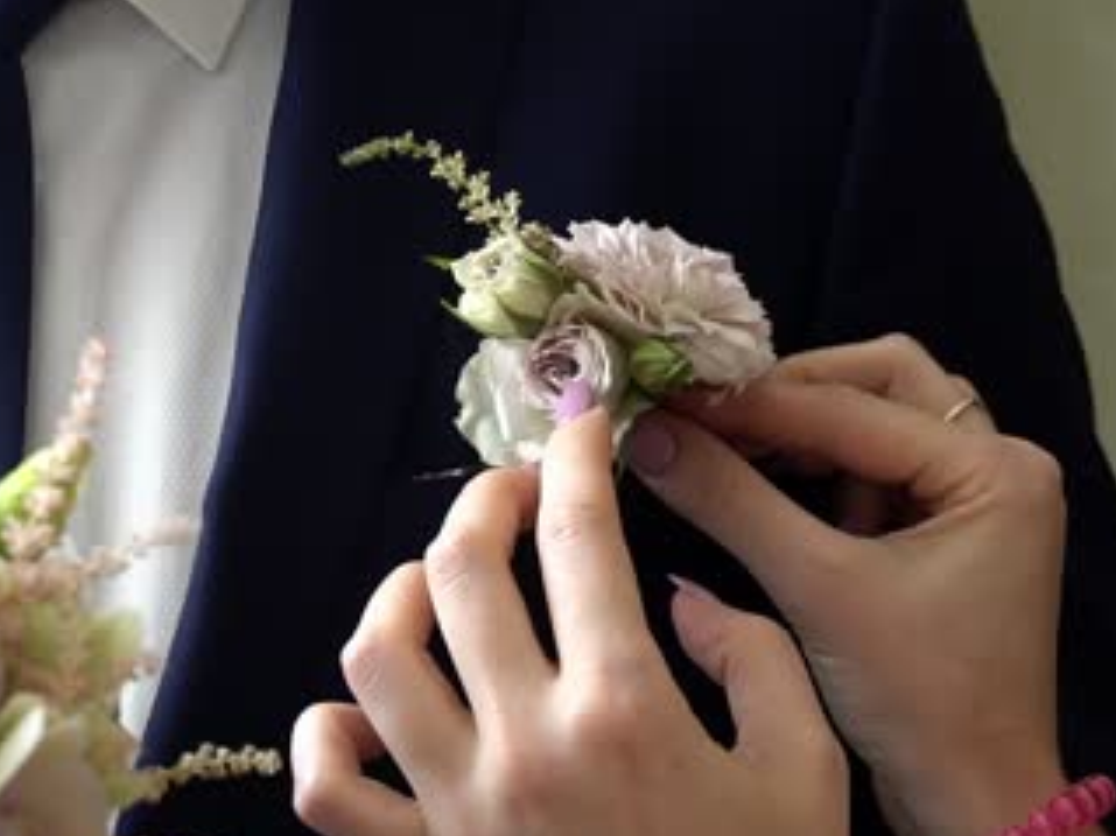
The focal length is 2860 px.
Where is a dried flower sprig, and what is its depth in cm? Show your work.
Pixel: (54, 470)
Endpoints: (12, 557), (106, 348)
Apparent span = sqrt((106 - 12)^2 + (557 - 348)^2) = 229 px
Real span ≈ 4.7 cm
Depth = focal length * real span / apparent span = 2860 * 4.7 / 229 = 58.7 cm
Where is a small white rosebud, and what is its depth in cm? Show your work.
Pixel: (505, 288)
Endpoints: (460, 285), (561, 292)
Apparent span = sqrt((561 - 460)^2 + (292 - 285)^2) = 101 px
Real span ≈ 2.6 cm
Depth = focal length * real span / apparent span = 2860 * 2.6 / 101 = 73.6 cm
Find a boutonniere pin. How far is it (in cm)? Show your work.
Pixel: (582, 313)
Endpoints: (344, 162), (757, 376)
Apparent span = sqrt((757 - 344)^2 + (376 - 162)^2) = 465 px
Real span ≈ 12.1 cm
Depth = focal length * real span / apparent span = 2860 * 12.1 / 465 = 74.4 cm
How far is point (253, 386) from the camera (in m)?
0.792
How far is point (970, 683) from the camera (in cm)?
75.5
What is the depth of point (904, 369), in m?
0.795
